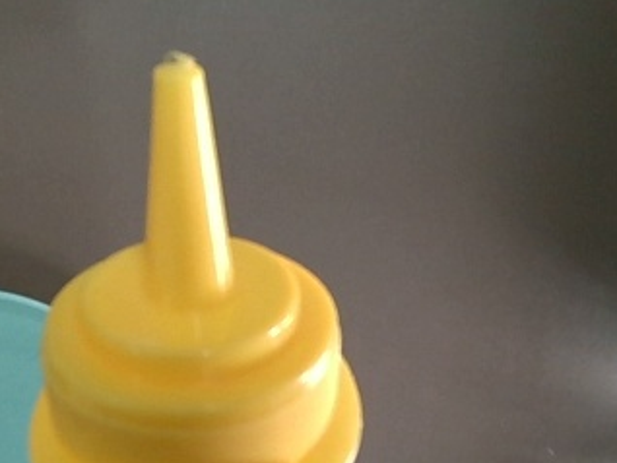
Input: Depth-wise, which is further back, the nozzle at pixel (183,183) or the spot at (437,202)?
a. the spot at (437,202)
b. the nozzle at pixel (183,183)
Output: a
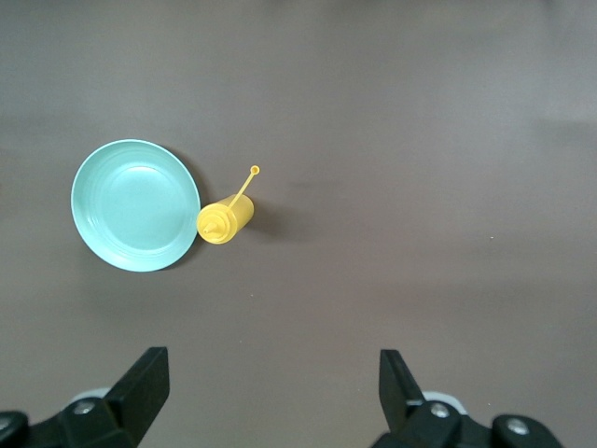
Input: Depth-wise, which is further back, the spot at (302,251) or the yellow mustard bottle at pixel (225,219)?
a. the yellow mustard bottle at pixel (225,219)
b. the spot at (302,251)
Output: b
